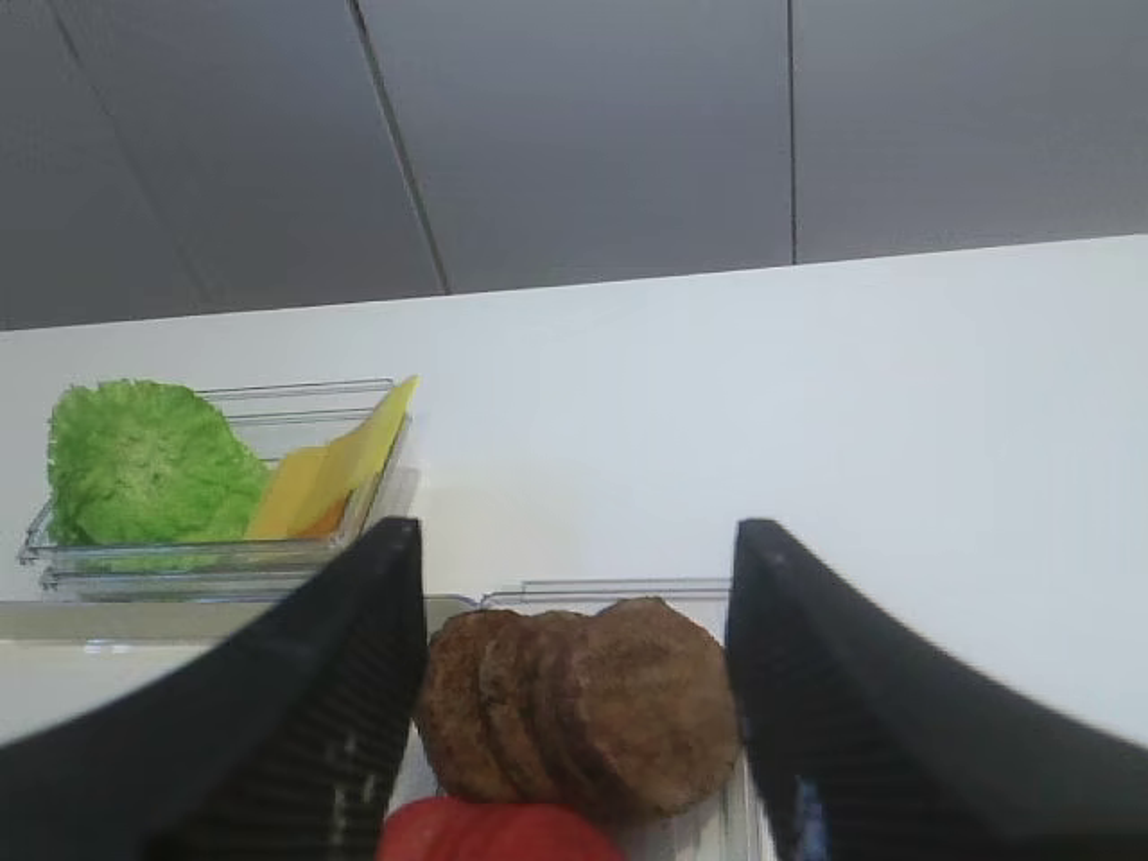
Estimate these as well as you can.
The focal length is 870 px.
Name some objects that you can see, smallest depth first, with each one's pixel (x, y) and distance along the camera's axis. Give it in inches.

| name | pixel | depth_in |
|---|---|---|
| red tomato | [415, 829] | 13.2 |
| brown burger patty | [578, 790] | 14.2 |
| brown burger patty | [449, 720] | 14.5 |
| brown burger patty | [646, 709] | 14.9 |
| brown burger patty | [508, 668] | 15.2 |
| yellow cheese slice | [309, 483] | 21.3 |
| green lettuce | [131, 461] | 21.5 |

